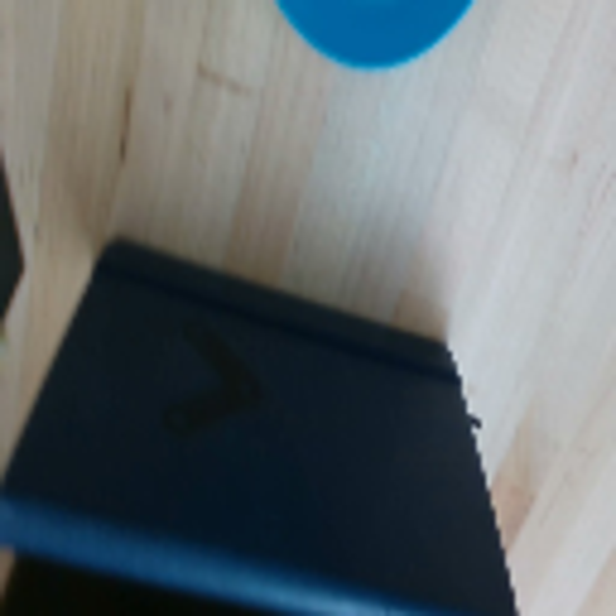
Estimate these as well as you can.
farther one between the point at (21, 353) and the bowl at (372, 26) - The point at (21, 353)
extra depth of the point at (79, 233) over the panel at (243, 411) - 9 centimeters
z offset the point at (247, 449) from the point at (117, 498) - 3 centimeters
